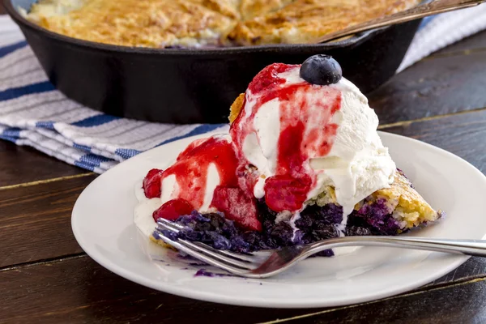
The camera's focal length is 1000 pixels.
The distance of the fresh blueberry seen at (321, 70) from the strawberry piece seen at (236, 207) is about 70 millimeters.
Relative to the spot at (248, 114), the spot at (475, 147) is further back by 104 millimeters.
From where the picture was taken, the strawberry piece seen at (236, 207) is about 436 millimeters away.
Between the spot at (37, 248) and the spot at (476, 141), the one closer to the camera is the spot at (37, 248).
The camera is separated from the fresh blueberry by 431 millimeters.
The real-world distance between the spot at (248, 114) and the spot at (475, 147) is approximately 163 millimeters.
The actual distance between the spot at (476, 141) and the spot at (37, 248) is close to 250 millimeters.
